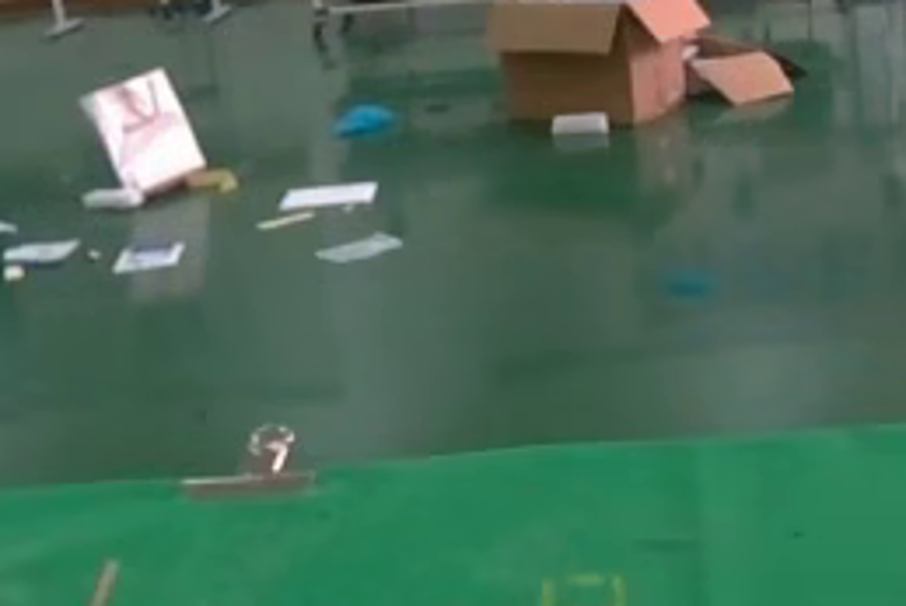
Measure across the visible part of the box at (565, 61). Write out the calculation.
Real size ≈ 60.0 cm
Endpoints: (500, 66), (682, 53)
Size in the image = √((682 − 500)² + (66 − 53)²) = 182 px
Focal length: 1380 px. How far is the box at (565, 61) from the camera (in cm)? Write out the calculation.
Distance = focal length × real size / size in the image = 1380 × 60.0 / 182 = 454.9 cm
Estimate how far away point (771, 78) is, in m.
4.883
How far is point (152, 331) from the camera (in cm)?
331.6
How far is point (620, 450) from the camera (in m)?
0.773
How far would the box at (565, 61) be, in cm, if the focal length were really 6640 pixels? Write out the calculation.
Distance = focal length × real size / size in the image = 6640 × 60.0 / 182 = 2189.0 cm
